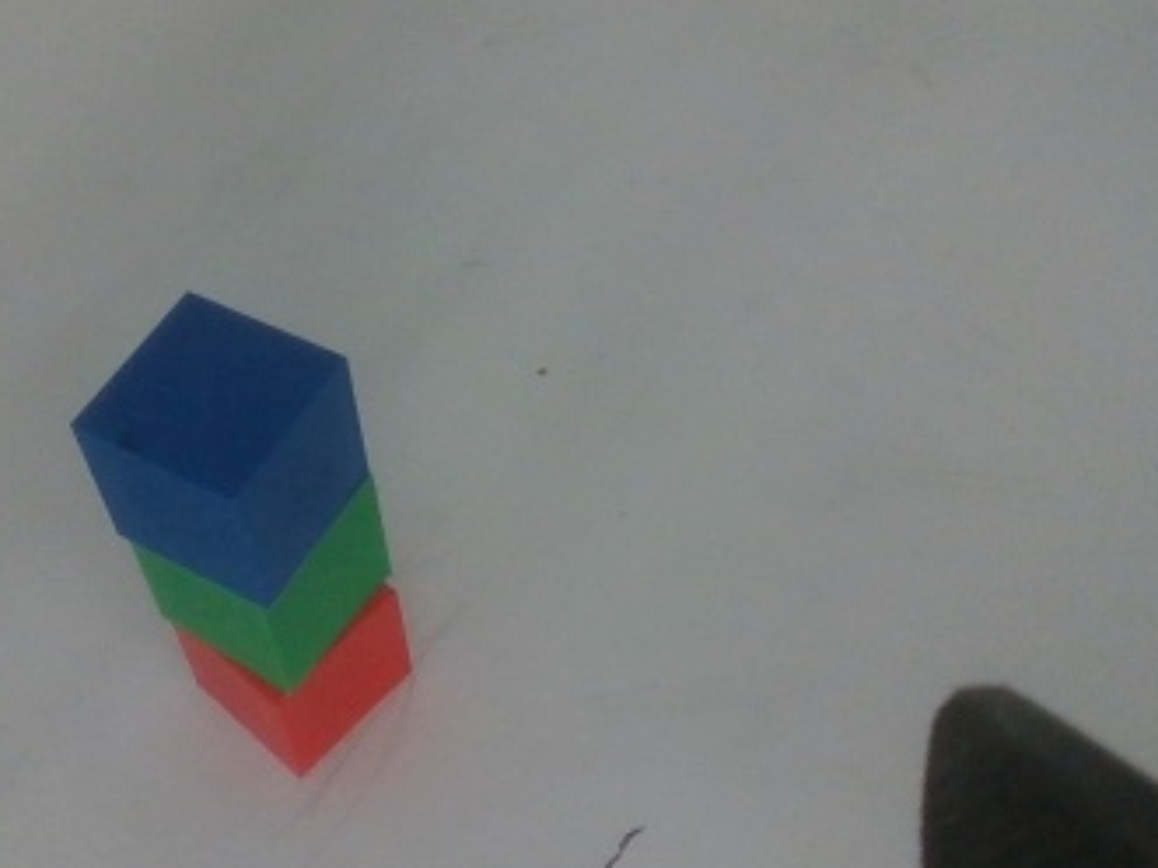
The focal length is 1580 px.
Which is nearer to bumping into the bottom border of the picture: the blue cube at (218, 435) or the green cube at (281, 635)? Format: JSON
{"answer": "the green cube"}

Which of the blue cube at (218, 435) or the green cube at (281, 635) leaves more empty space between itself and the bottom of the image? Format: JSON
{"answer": "the blue cube"}

